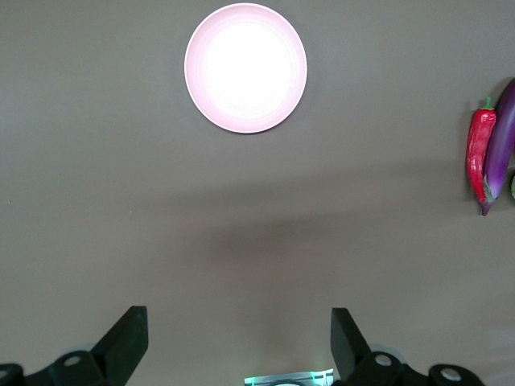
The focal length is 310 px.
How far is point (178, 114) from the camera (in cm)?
53.4
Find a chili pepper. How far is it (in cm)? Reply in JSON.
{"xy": [484, 121], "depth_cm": 52.8}
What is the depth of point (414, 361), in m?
0.664
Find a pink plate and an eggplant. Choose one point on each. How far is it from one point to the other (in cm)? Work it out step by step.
Pink plate: pixel (245, 66), depth ≈ 51.3 cm
Eggplant: pixel (501, 144), depth ≈ 52.6 cm
Gap in the image plane ≈ 45.3 cm
Depth gap = 52.6 - 51.3 = 1.3 cm
Straight-line distance = √(gap in the image plane² + depth gap²) = √(45.3² + 1.3²) = 45.3 cm
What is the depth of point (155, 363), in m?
0.653
